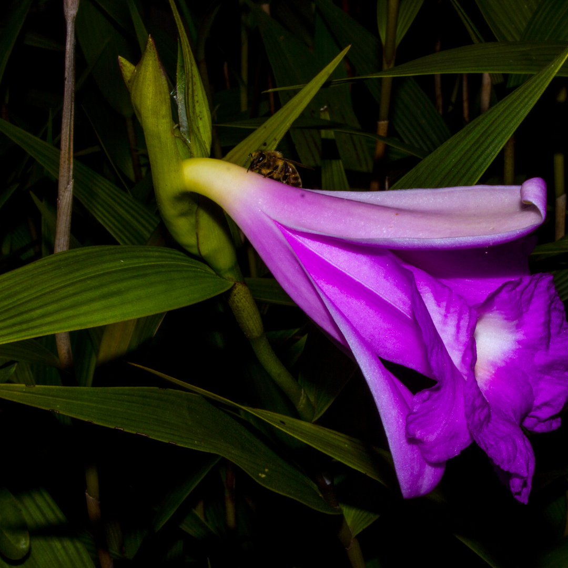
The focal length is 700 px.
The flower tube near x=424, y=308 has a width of 6 cm.
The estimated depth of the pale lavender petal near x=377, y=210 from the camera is 15 cm.
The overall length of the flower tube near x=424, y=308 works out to 10 cm.
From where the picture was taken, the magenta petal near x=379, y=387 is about 15 cm away.
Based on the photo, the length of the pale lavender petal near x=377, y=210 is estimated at 8 cm.
